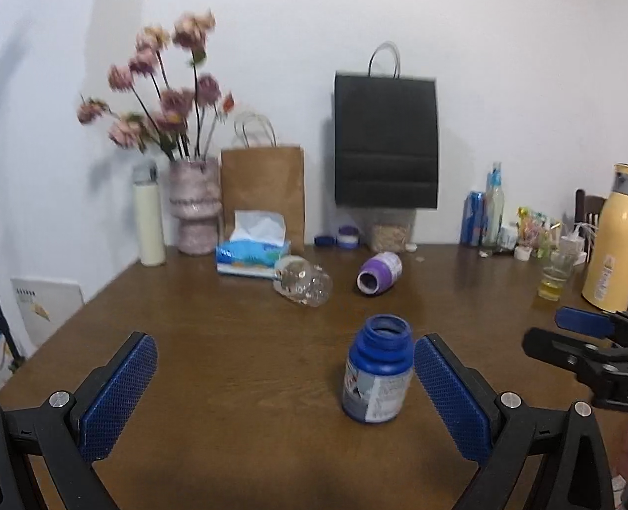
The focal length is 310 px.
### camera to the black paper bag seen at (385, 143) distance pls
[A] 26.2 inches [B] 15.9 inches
[A] 26.2 inches

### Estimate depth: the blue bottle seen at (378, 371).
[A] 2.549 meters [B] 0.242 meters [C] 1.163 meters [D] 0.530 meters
[B] 0.242 meters

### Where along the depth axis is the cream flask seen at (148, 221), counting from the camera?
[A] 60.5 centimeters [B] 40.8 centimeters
[A] 60.5 centimeters

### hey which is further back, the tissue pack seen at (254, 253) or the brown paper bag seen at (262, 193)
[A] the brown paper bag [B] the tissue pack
[A] the brown paper bag

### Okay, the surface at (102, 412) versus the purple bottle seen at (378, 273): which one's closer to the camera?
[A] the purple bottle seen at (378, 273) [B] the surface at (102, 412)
[B] the surface at (102, 412)

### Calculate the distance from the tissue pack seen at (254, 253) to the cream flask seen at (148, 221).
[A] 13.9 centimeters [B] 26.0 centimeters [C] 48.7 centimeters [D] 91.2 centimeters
[B] 26.0 centimeters

